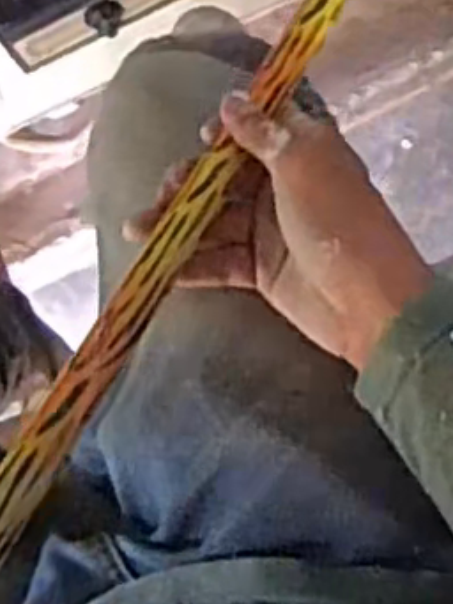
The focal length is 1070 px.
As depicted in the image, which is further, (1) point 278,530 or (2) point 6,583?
(2) point 6,583

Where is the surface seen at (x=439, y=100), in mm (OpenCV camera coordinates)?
(406, -384, 2010)

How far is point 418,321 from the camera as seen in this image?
0.45m

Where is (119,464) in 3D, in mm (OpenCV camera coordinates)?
(-55, 82, 551)

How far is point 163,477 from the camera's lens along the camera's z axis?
0.54 metres

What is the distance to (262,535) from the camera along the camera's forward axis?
50.3 cm

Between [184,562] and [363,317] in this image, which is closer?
[363,317]

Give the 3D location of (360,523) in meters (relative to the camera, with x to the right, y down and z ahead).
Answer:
(0.060, 0.099, 0.495)

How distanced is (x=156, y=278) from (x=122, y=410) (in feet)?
0.33

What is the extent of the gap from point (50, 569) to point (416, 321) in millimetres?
238

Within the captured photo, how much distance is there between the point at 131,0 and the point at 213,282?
3.127 feet

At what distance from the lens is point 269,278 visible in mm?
517

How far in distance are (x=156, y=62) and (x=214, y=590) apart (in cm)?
28.4

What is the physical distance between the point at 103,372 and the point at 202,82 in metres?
0.22

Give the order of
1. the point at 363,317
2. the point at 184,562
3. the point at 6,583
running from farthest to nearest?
the point at 6,583
the point at 184,562
the point at 363,317

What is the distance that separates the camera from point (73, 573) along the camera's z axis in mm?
550

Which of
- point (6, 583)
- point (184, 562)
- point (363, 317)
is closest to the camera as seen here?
point (363, 317)

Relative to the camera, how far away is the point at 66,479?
616 millimetres

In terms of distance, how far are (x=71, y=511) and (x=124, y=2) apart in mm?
921

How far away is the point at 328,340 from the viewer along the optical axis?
1.610 ft

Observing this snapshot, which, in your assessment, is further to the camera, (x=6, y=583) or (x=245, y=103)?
(x=6, y=583)

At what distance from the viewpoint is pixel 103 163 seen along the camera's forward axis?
59.6 cm

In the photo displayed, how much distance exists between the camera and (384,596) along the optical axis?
19.36 inches
